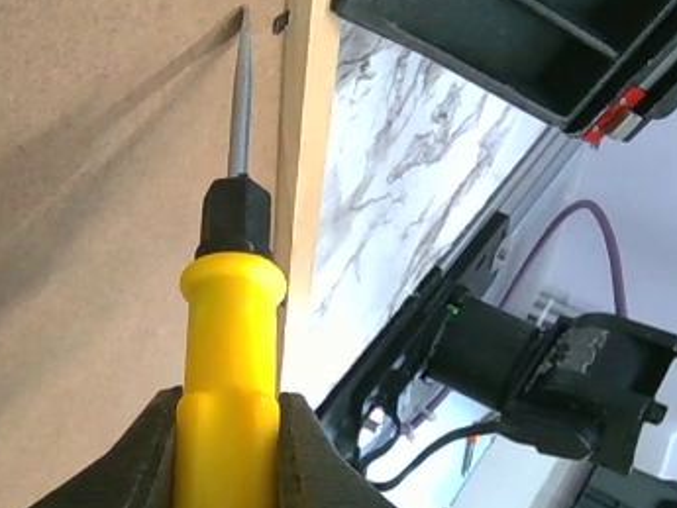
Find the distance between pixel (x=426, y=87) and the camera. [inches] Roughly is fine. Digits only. 14
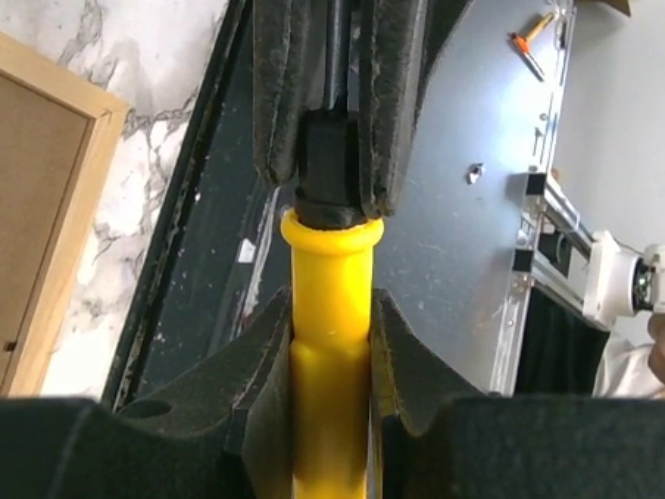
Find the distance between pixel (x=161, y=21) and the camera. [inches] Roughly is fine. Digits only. 13
